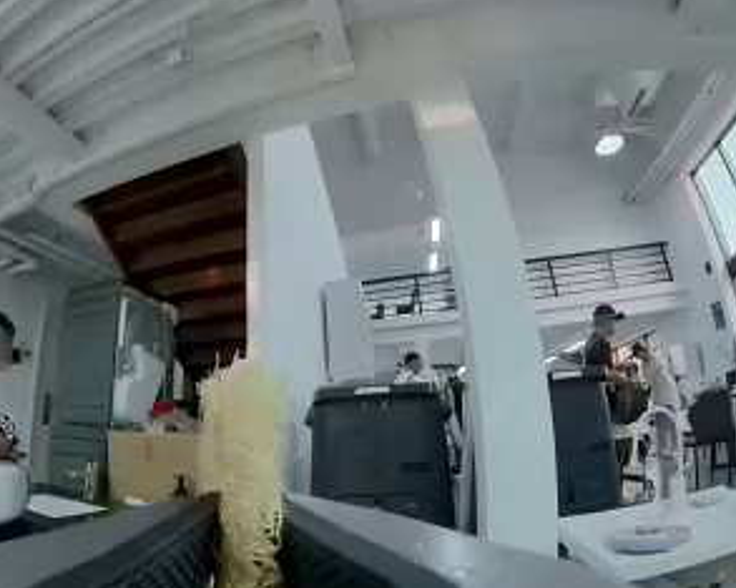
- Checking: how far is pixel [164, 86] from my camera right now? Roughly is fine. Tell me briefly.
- 1.8 metres, roughly.
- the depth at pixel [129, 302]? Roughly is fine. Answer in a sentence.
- It's 2.0 metres away.
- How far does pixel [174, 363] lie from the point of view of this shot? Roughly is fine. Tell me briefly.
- Approximately 2.3 metres.
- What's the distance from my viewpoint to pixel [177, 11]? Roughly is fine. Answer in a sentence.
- The camera is 1.4 metres from pixel [177, 11].
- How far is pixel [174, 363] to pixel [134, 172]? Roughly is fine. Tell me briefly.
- About 1.3 metres, straight-line.
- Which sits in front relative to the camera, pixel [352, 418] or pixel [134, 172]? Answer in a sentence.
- Pixel [352, 418] is nearer the lens.
